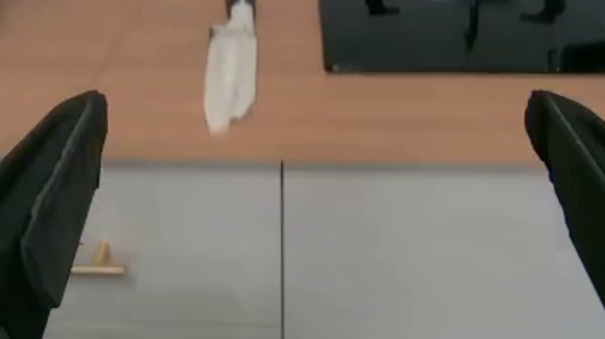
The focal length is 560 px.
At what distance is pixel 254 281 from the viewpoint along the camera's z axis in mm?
552

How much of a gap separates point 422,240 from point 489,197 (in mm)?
72

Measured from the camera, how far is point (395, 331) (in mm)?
611

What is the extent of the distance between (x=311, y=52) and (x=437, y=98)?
11.7cm

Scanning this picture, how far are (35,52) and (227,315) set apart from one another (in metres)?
0.320

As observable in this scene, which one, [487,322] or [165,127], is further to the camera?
[487,322]

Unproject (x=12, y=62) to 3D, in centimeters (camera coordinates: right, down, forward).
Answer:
(-25.1, -9.3, 46.7)

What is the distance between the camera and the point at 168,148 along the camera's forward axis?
412 mm

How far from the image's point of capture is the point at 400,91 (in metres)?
0.449

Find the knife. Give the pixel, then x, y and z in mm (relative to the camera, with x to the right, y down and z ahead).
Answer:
(230,60), at (-59, -89, 447)

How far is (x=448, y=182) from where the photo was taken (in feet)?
1.515

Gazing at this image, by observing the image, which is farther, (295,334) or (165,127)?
(295,334)

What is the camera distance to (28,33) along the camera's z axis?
0.503 m

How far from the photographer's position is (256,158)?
418mm

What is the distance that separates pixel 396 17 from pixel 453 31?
0.055 meters

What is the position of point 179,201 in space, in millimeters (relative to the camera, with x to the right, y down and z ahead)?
(-106, 26, 482)

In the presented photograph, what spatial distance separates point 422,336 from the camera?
2.020 ft
